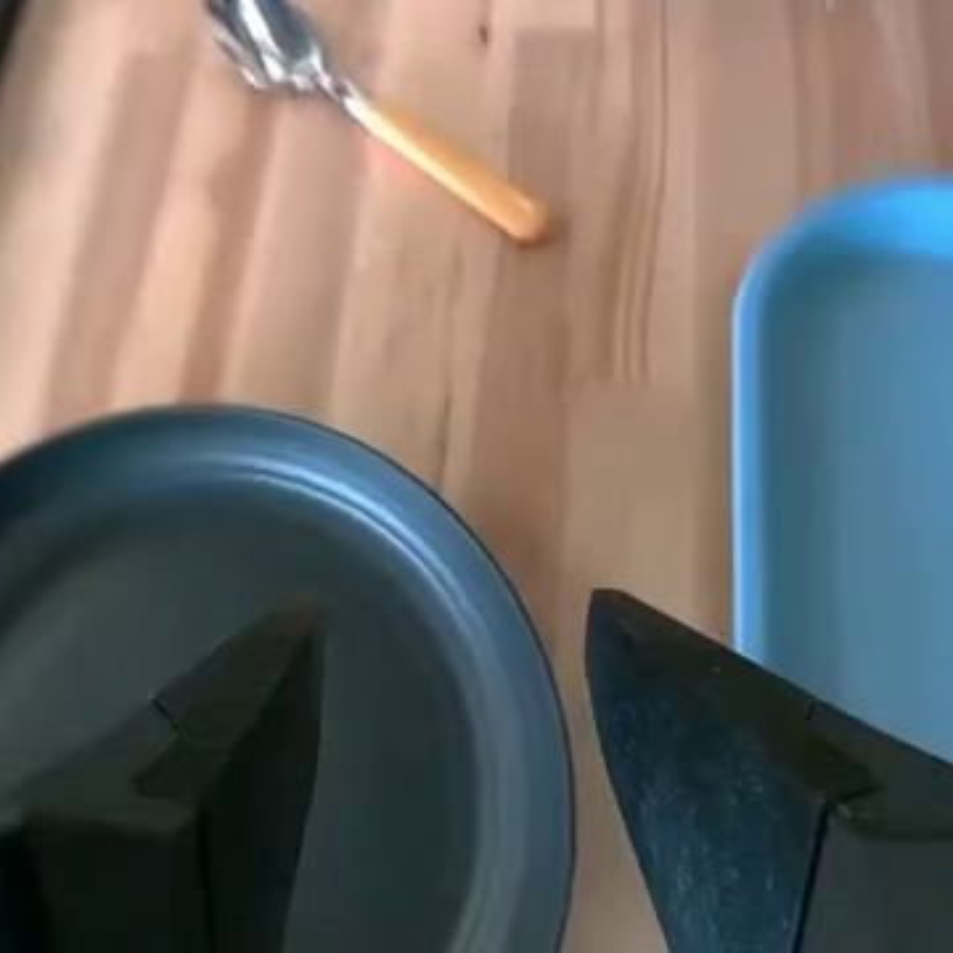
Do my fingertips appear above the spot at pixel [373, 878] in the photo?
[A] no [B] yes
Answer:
[B]
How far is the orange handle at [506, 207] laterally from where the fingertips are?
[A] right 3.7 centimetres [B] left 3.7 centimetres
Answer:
[A]
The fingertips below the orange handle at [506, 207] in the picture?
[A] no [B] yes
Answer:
[B]
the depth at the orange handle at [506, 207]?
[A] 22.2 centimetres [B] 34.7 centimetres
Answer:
[B]
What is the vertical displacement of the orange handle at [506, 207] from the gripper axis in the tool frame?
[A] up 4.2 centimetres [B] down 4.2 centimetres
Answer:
[A]
